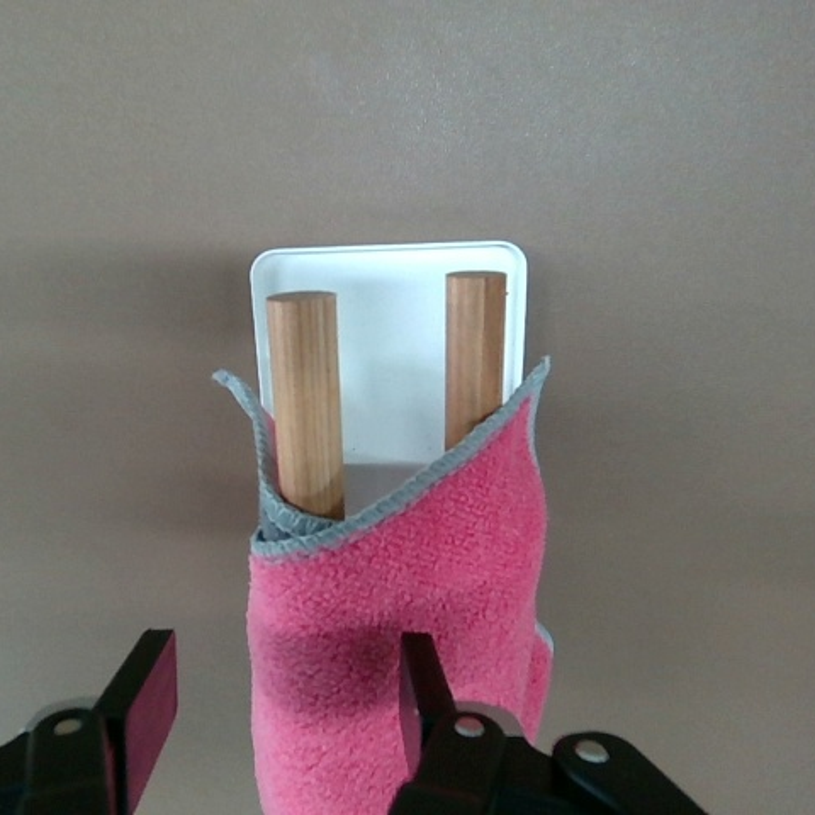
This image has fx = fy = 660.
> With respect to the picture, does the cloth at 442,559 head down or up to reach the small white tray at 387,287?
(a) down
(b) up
b
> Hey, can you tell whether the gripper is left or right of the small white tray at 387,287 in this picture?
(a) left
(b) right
a
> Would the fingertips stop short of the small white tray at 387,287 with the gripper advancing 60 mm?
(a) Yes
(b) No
a
